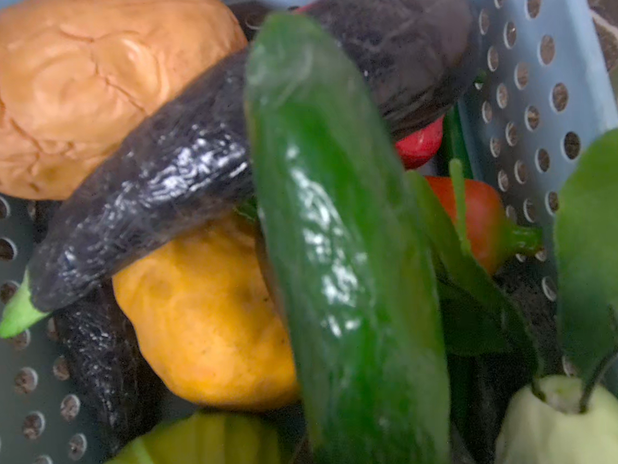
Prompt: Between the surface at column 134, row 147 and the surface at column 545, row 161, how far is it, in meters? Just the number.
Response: 0.131

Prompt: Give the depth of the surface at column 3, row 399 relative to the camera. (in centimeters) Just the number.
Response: 14.4

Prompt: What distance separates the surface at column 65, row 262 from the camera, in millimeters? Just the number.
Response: 114

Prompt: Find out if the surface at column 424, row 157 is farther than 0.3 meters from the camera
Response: No.

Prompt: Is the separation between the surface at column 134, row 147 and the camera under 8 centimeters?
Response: No.

